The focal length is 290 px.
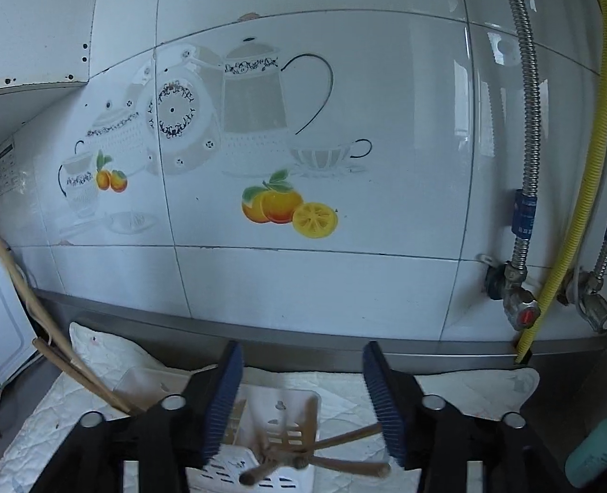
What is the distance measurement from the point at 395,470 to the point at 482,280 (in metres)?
0.243

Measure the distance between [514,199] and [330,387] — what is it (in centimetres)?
30.2

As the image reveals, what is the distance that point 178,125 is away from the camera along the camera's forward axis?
0.913ft

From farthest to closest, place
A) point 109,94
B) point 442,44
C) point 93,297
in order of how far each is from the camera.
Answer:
point 93,297
point 109,94
point 442,44

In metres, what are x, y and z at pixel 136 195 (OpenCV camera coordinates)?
(-0.209, -0.069, 0.320)

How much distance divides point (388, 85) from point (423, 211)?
0.413ft

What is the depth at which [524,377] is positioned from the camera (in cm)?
26.5

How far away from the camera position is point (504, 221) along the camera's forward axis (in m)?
0.250

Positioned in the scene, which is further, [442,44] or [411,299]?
[411,299]

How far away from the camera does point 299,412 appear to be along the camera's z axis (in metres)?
0.230

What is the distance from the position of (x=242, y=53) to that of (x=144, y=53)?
130 millimetres

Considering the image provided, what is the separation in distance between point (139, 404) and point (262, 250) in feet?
0.699

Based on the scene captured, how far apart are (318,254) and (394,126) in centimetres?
15.2

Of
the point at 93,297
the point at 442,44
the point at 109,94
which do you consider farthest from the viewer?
the point at 93,297

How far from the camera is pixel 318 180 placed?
10.91 inches

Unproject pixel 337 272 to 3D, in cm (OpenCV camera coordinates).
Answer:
(3.6, 2.7, 30.9)

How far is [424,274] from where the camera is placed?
290mm

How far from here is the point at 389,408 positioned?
7.5 centimetres

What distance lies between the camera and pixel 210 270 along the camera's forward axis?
1.117 ft

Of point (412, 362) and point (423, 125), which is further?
point (412, 362)

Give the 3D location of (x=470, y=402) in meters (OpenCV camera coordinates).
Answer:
(0.222, 0.199, 0.295)

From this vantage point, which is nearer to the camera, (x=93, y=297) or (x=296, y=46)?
(x=296, y=46)

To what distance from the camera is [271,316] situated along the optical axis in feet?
1.146
